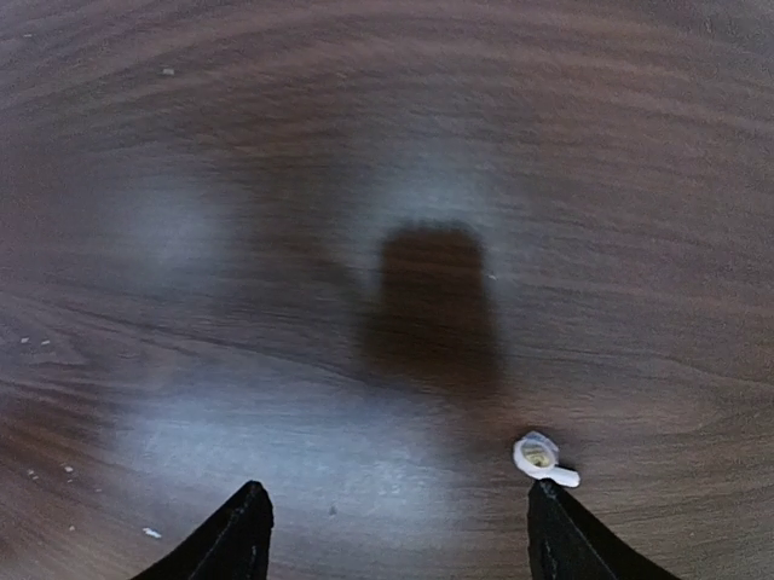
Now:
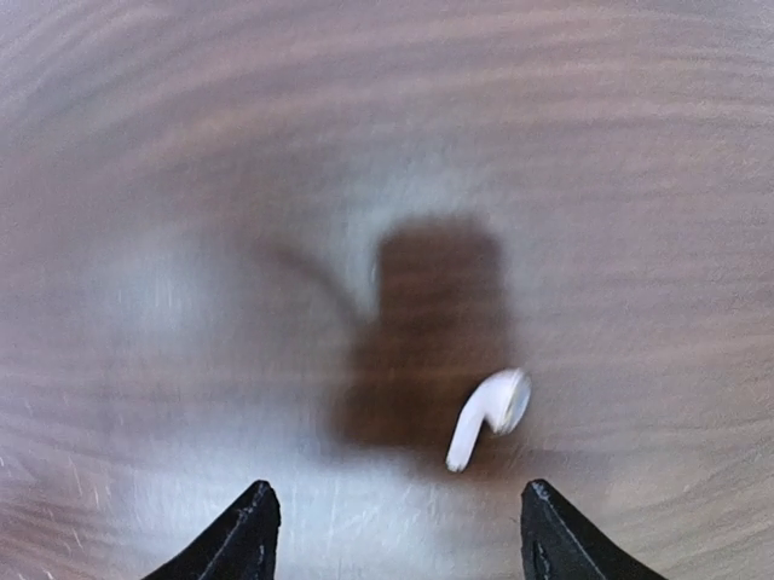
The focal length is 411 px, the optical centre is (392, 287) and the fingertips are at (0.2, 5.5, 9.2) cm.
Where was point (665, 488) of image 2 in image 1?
[681, 421]
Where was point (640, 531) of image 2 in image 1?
[656, 456]
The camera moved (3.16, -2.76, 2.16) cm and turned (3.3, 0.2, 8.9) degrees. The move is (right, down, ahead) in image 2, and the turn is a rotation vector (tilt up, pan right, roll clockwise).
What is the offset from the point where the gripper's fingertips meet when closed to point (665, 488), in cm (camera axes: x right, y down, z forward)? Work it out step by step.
Match in image 1: (681, 421)
Lens distortion: too large to triangulate
Estimated depth: about 11.2 cm
Right of the camera: about 9.8 cm
Down from the camera: about 7.2 cm
Offset = (right, down, depth) - fingertips = (9.8, 7.2, 11.2) - (0.2, 5.5, 9.2) = (9.6, 1.7, 2.0) cm
Between the fingers? no
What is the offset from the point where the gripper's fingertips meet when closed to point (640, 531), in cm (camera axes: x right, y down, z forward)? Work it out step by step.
Match in image 1: (656, 456)
Lens distortion: too large to triangulate
Estimated depth: about 11.3 cm
Right of the camera: about 9.1 cm
Down from the camera: about 8.9 cm
Offset = (right, down, depth) - fingertips = (9.1, 8.9, 11.3) - (0.2, 5.5, 9.2) = (8.9, 3.4, 2.1) cm
Between the fingers? no
